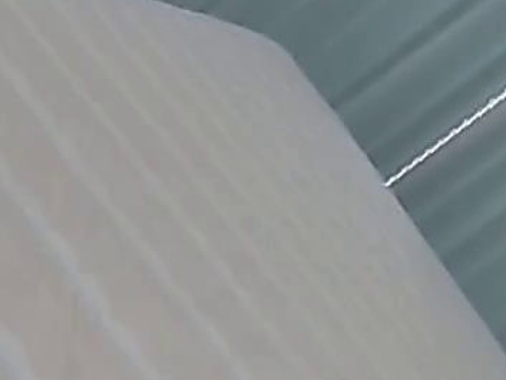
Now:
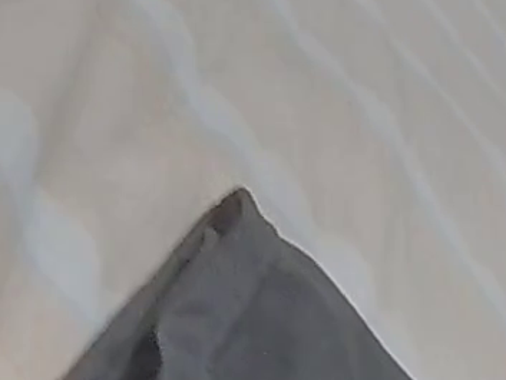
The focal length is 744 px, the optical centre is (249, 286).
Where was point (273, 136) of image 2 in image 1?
out of view
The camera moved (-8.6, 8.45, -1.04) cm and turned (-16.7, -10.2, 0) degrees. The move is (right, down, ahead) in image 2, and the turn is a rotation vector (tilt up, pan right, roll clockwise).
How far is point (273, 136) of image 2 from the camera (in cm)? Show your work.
Same point in image 1: out of view, so can't triangulate
Depth by eye ≈ 22.5 cm
